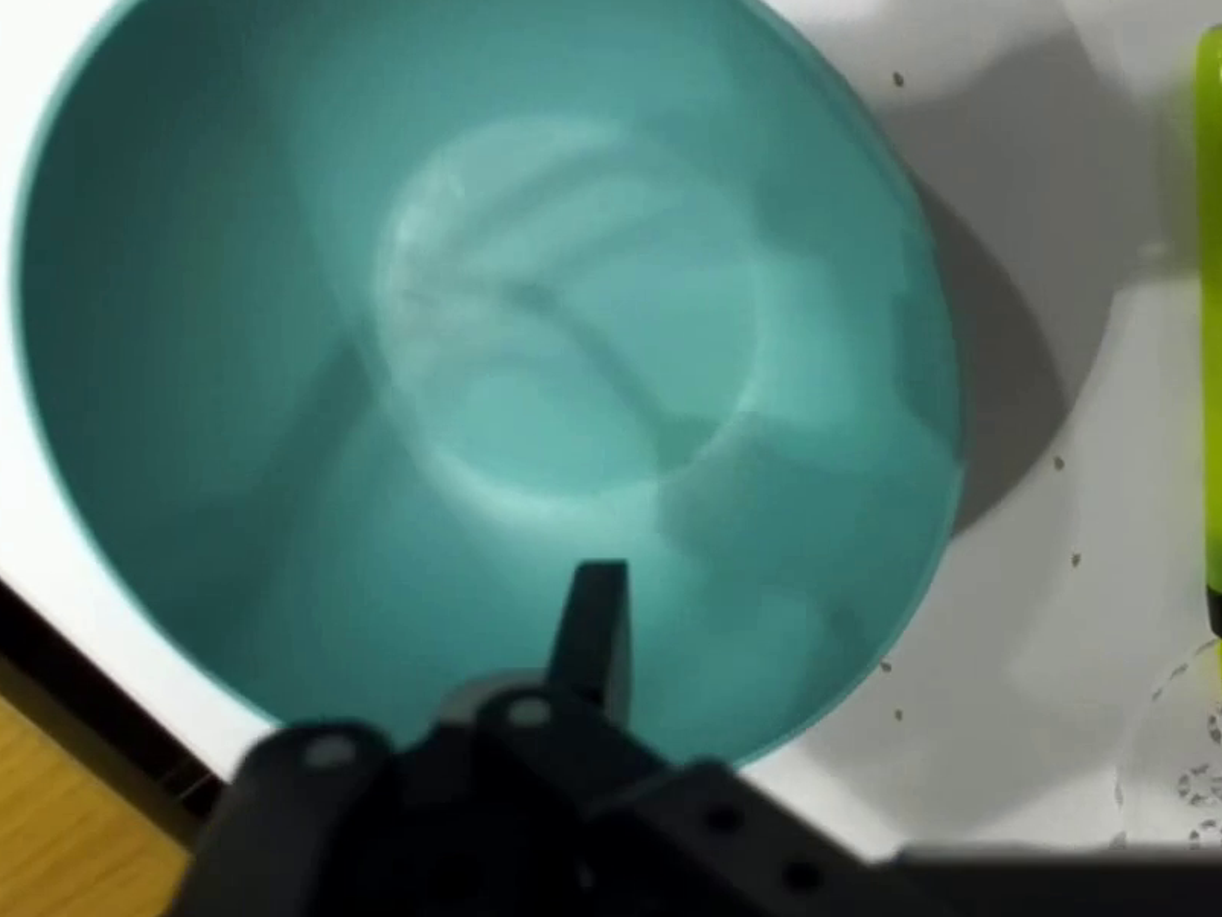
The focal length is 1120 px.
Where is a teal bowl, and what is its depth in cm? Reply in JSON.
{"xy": [482, 306], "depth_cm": 25.9}
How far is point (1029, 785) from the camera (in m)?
0.307
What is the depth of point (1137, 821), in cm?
30.9
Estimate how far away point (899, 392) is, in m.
0.225
